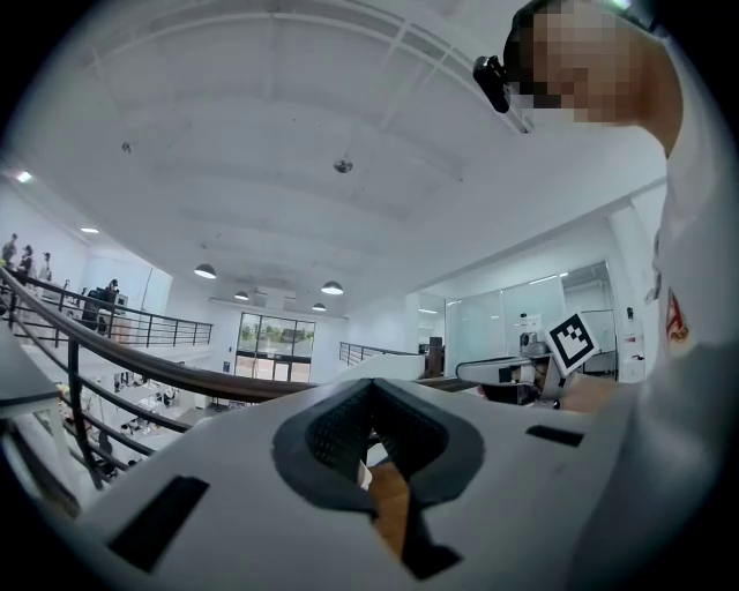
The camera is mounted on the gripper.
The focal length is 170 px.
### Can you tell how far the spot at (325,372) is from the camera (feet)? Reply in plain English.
The spot at (325,372) is at a depth of 20.6 ft.

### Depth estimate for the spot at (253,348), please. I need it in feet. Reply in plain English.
The image puts the spot at (253,348) at a depth of 19.3 ft.

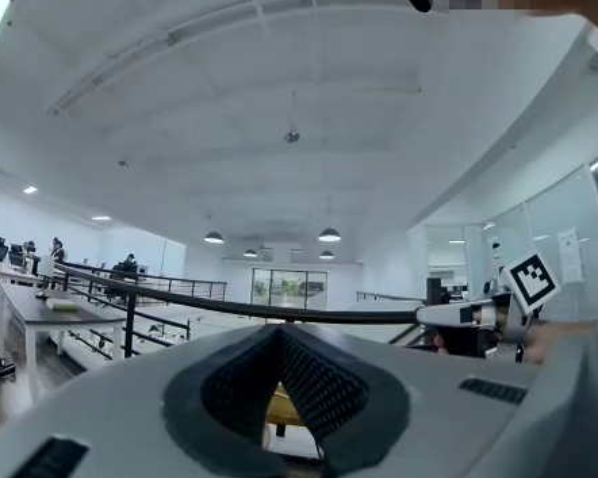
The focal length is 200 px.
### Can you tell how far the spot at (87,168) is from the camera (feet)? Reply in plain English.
The spot at (87,168) is at a depth of 8.6 ft.

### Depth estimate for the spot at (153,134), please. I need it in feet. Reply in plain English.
The image puts the spot at (153,134) at a depth of 9.8 ft.

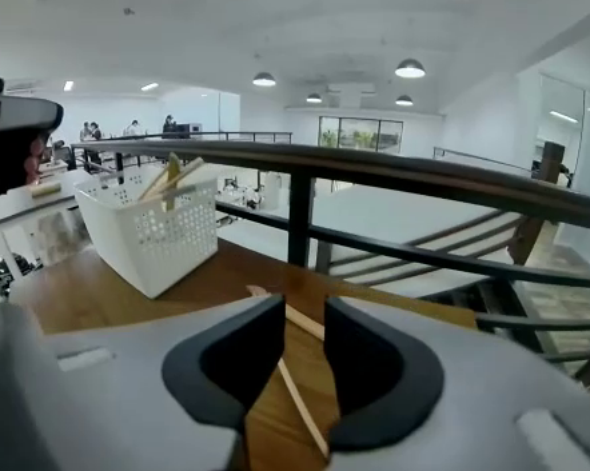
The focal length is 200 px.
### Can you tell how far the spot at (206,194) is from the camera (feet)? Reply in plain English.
The spot at (206,194) is at a depth of 1.5 ft.

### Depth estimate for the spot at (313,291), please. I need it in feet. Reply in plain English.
The image puts the spot at (313,291) at a depth of 1.5 ft.

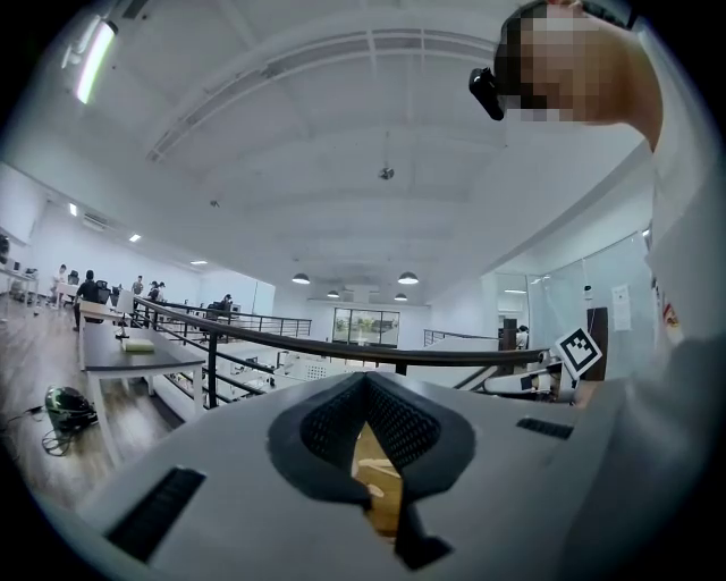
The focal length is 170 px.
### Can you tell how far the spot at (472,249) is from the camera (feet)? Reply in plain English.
The spot at (472,249) is at a depth of 10.0 ft.

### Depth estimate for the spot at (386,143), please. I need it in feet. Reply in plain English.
The image puts the spot at (386,143) at a depth of 6.8 ft.

